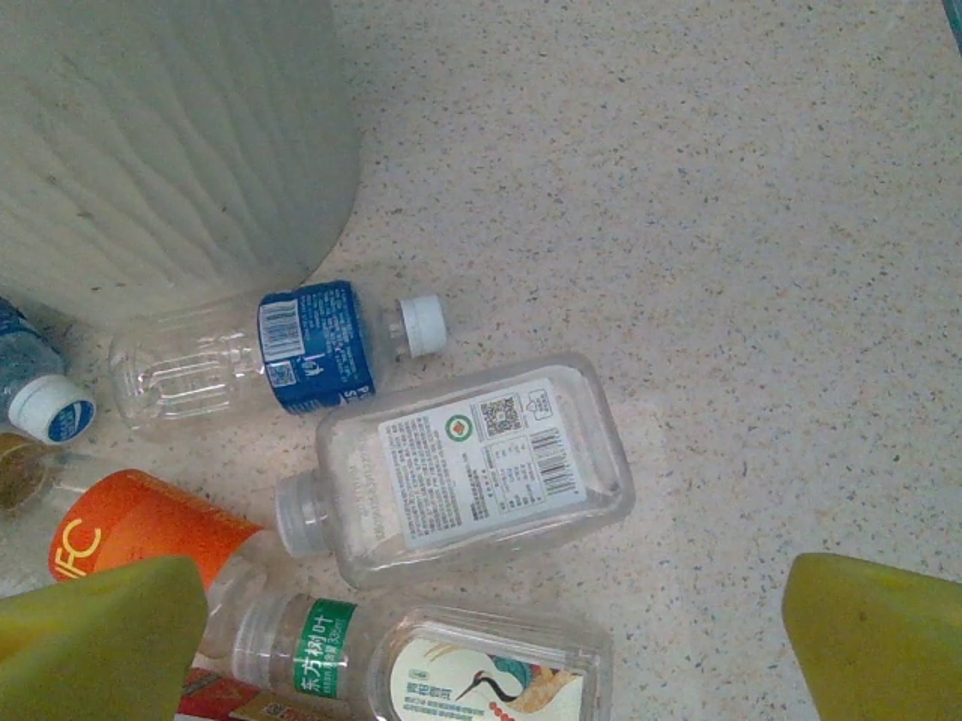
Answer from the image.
1. Which side of the flat bottle seen at <468, 467>, left or right in the camera view, faces away from the green-banded bottle seen at <317, 639>?
A. right
B. left
A
2. Counting objects from the left edge of the photo, would the flat bottle seen at <468, 467> be counted before the green-banded bottle seen at <317, 639>?
A. no
B. yes
A
3. If the photo were flipped upside down, which of the flat bottle seen at <468, 467> or the green-banded bottle seen at <317, 639> would end up nearer the bottom edge?
A. the green-banded bottle
B. the flat bottle
B
